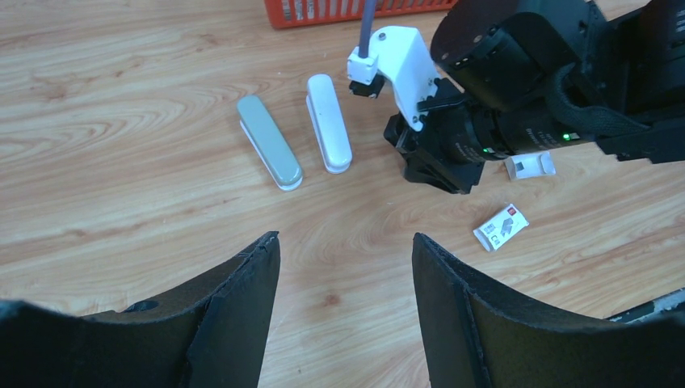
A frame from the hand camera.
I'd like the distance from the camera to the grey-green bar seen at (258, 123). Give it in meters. 0.363 m.
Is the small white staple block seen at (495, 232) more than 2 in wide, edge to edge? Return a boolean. False
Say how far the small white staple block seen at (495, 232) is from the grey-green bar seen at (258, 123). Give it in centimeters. 28.6 cm.
